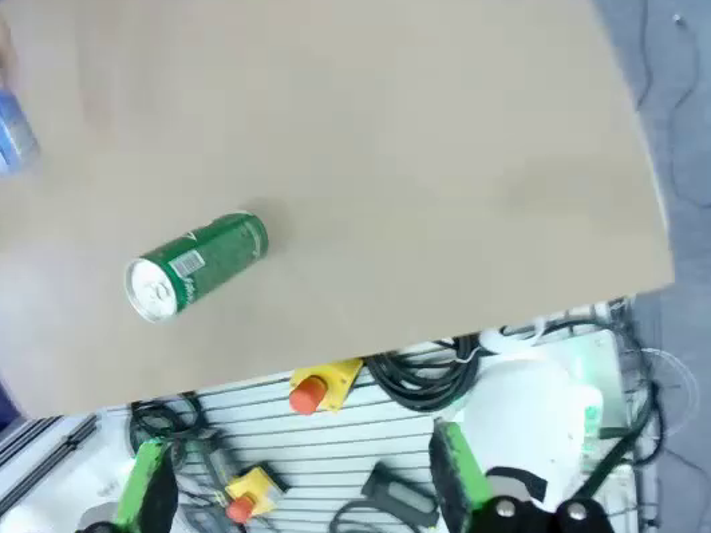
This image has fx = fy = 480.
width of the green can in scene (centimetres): 4.6
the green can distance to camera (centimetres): 33.3
